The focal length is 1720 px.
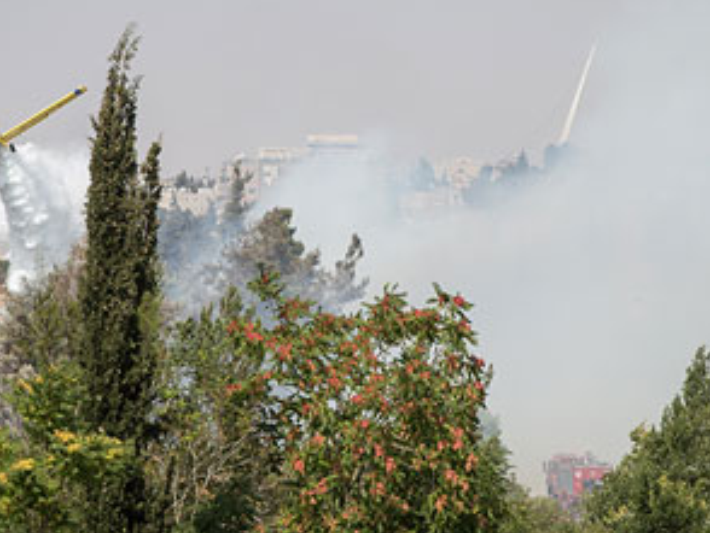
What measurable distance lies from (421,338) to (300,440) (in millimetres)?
4364

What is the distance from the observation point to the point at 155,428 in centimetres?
4270

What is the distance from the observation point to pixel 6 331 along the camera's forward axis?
78.5 m

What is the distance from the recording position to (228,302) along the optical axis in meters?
51.9

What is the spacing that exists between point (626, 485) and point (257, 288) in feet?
93.9

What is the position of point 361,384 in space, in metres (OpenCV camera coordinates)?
(0.17, 3.25, 47.10)

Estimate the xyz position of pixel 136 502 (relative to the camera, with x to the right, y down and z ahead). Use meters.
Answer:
(-5.22, 5.66, 41.02)

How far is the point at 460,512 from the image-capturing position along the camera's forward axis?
44.8 m

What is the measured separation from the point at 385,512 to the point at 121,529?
7.94 metres

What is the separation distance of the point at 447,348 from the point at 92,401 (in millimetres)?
11007

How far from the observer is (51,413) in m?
38.2

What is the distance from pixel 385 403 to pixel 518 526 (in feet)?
26.6

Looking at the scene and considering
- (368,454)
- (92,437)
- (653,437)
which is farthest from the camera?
(653,437)

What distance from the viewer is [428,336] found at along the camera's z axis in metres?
47.7

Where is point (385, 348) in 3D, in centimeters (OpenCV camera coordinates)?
(84, 229, 4794)

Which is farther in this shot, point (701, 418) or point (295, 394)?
point (701, 418)

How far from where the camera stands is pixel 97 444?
38.4 metres

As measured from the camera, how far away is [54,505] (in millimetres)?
37489

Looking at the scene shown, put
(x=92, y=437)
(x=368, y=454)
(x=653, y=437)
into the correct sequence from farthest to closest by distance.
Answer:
(x=653, y=437) > (x=368, y=454) > (x=92, y=437)

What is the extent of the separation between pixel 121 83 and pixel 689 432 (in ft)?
122

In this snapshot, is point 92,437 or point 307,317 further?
point 307,317

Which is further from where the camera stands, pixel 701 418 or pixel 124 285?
pixel 701 418

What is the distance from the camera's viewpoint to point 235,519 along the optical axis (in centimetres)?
4580
